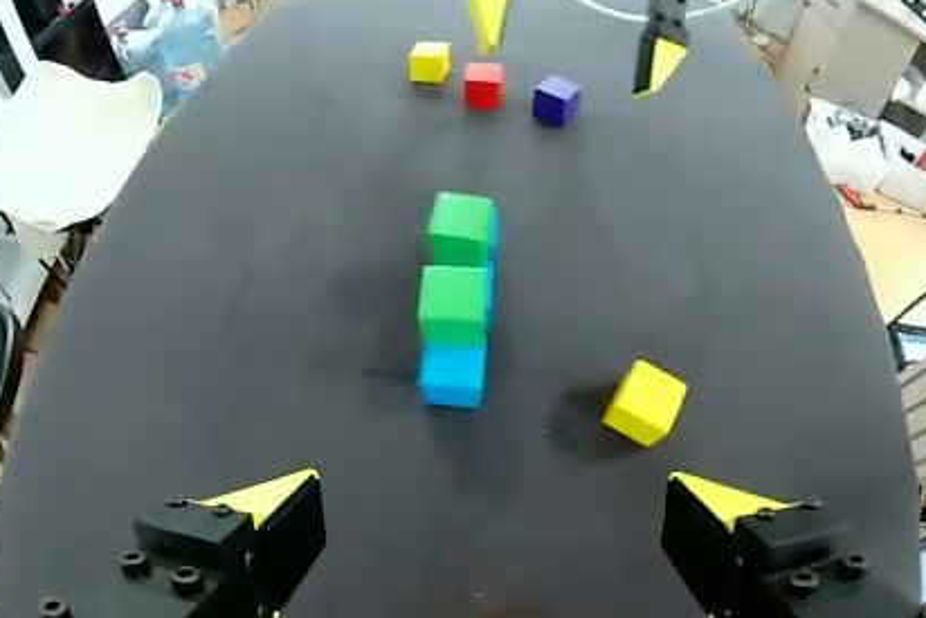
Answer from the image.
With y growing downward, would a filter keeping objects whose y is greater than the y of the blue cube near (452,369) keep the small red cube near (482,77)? no
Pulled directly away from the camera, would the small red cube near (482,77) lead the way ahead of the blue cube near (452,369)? yes
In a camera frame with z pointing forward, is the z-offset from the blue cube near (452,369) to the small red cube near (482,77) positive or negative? positive
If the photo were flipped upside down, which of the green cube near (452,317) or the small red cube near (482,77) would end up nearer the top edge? the green cube
